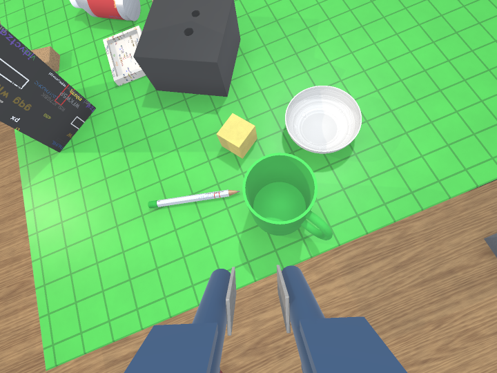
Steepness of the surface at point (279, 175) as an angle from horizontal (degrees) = 90
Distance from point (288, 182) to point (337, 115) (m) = 0.130
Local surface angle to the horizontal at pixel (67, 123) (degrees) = 90
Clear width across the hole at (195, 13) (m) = 0.013
